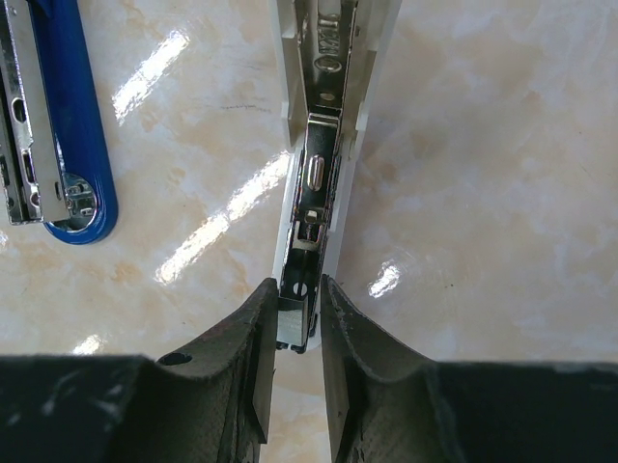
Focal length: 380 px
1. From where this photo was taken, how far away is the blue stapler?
16.3 cm
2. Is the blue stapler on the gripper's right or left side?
left
